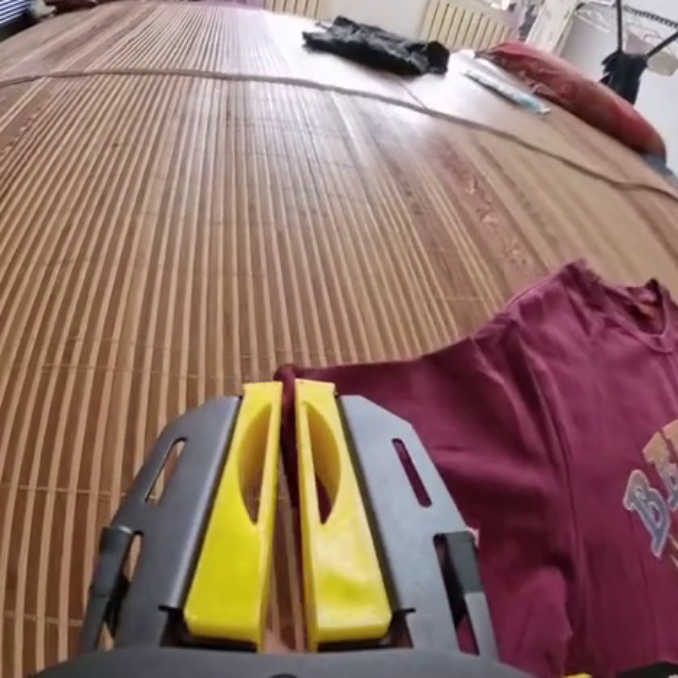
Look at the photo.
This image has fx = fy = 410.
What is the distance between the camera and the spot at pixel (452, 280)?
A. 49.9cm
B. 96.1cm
A
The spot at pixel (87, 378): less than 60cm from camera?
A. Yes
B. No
A
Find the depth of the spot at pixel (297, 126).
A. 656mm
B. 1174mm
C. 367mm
A
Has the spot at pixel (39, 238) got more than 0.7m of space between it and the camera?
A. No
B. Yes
A
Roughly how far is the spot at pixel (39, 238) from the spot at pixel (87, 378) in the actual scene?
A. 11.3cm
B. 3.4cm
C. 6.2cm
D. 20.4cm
D
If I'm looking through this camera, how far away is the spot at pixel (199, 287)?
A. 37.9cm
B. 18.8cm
A
